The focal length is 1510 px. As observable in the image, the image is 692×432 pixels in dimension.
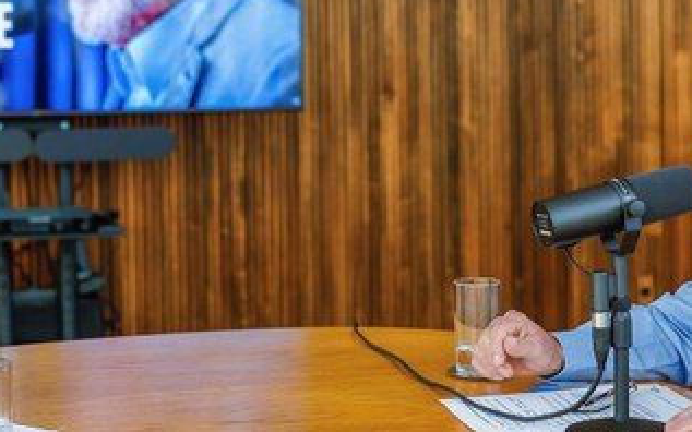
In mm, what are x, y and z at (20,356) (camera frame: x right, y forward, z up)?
(-532, 2449, -231)

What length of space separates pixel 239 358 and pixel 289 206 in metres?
2.42

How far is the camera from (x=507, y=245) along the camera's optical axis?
5.00 meters

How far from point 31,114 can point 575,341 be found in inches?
98.8

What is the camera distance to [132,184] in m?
4.67

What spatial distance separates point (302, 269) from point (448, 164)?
59cm

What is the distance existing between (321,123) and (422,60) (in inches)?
15.4

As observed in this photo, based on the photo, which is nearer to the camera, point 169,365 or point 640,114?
point 169,365

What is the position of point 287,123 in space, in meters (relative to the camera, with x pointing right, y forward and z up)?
(-0.19, 4.77, 0.29)

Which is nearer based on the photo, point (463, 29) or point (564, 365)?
point (564, 365)

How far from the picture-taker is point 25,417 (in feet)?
6.54

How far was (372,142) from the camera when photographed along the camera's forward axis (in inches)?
191

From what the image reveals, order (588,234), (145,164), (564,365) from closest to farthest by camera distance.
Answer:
(588,234)
(564,365)
(145,164)

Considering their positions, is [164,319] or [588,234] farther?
[164,319]

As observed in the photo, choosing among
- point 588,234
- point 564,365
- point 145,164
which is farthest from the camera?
point 145,164

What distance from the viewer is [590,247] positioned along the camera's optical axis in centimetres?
521

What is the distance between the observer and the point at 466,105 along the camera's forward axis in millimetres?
4922

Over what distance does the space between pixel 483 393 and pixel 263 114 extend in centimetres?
270

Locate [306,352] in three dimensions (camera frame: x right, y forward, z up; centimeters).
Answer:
(-6, 244, -22)

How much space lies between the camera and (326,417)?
1992 millimetres

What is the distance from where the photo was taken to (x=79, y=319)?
14.1 feet

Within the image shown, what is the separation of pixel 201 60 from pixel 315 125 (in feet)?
1.63

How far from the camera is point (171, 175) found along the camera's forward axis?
4687 millimetres
